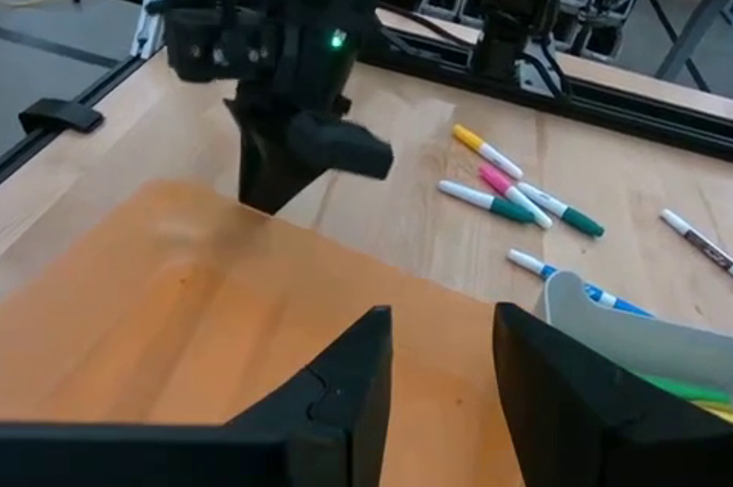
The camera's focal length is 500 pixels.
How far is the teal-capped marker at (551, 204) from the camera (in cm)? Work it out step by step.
True size ~ 8.8 cm
Edges: (517, 184), (602, 234)
Apparent size = sqrt((602 - 517)**2 + (234 - 184)**2) = 99 px
Distance from the camera = focal length * true size / apparent size = 500 * 8.8 / 99 = 44.4 cm
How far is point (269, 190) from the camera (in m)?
0.345
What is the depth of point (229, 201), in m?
0.389
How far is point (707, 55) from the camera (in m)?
3.032
